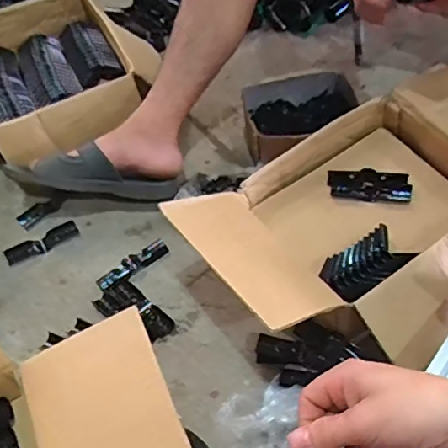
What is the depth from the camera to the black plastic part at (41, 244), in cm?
98.1
